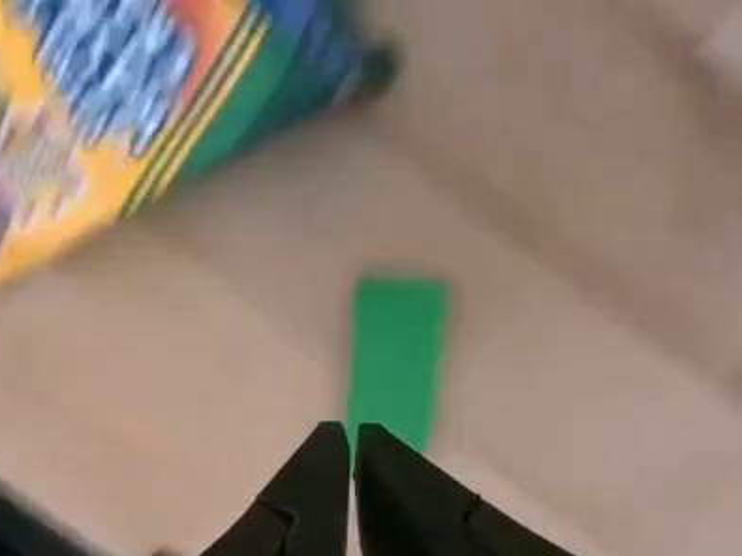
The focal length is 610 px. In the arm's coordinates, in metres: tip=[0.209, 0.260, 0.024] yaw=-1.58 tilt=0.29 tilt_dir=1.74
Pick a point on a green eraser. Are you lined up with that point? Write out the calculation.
Green eraser: at (401, 301)
Where the gripper would land: (387, 360)
Gap right in the image: about 0.002 m
Gap up in the image: about 0.015 m
Image right, in the arm's axes = (cos(yaw), sin(yaw)) = (cos(-1.58), sin(-1.58)) = (-0.009, -1.000)
Image up, in the arm's axes = (-sin(yaw), cos(yaw)) = (1.000, -0.009)
Move = gap right * image right + gap up * image up = 0.002 * (-0.009, -1.000) + 0.015 * (1.000, -0.009) = (0.015, -0.002) m
Target = tip + move = (0.209, 0.260) + (0.015, -0.002) = (0.224, 0.258) m
Distance to move = sqrt(0.015^2 + (-0.002)^2) = 0.015 m
Lined up (within 0.02 m)? 0.015 < 0.02, so yes
